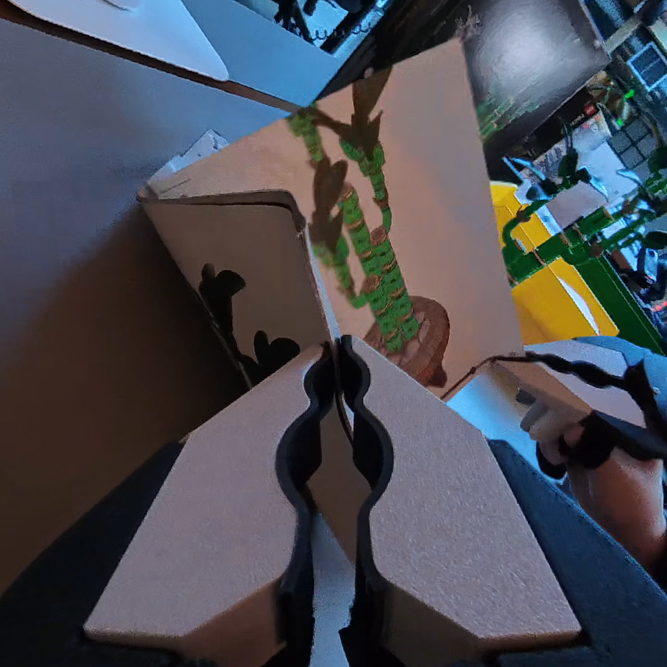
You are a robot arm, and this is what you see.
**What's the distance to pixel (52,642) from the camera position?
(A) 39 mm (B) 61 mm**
B

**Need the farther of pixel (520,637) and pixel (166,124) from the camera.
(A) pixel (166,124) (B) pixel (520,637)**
A

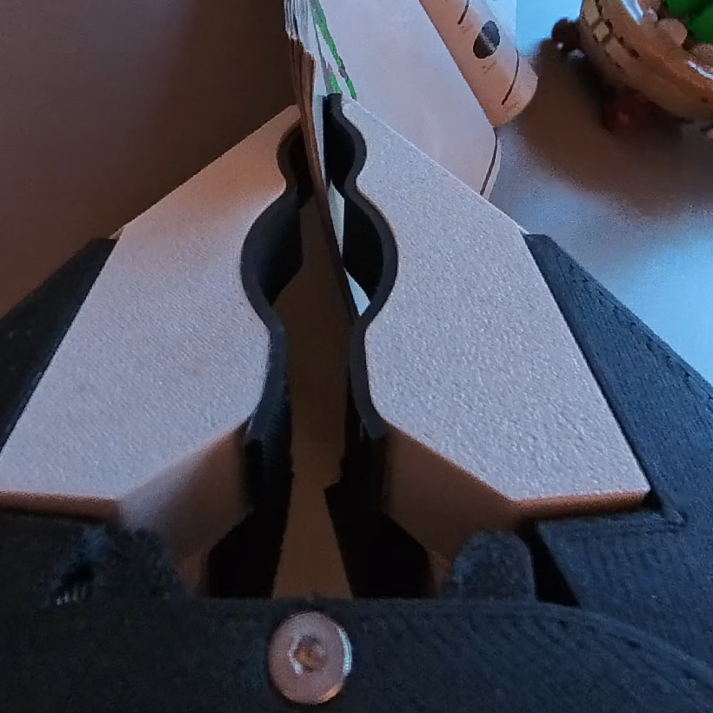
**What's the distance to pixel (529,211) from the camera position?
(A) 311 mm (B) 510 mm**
A

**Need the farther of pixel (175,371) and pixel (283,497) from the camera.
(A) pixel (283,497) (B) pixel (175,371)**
A

